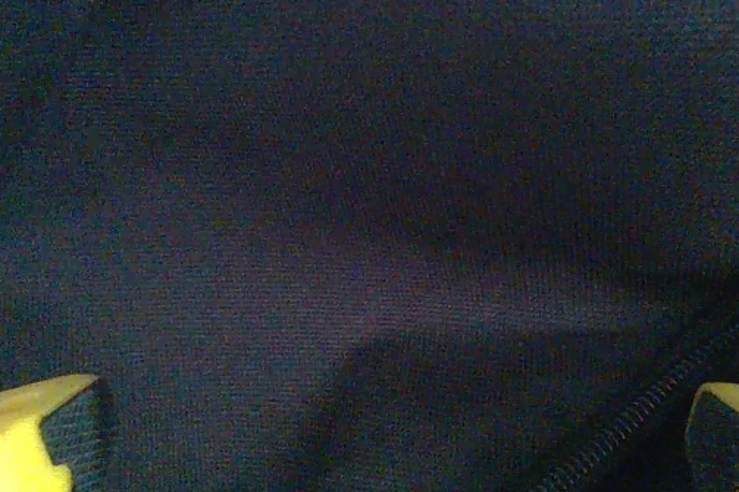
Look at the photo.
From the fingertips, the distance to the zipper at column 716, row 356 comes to 6 centimetres.
